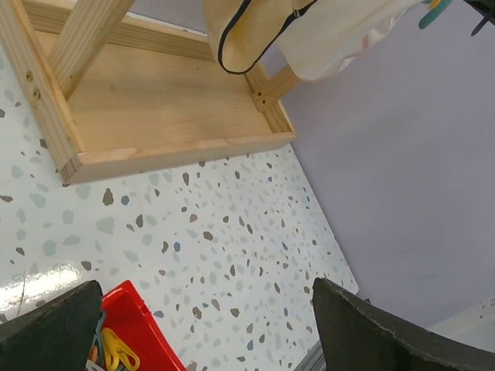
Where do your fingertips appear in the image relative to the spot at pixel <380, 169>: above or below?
below
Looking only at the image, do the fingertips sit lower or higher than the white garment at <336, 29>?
lower
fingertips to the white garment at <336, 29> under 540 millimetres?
yes
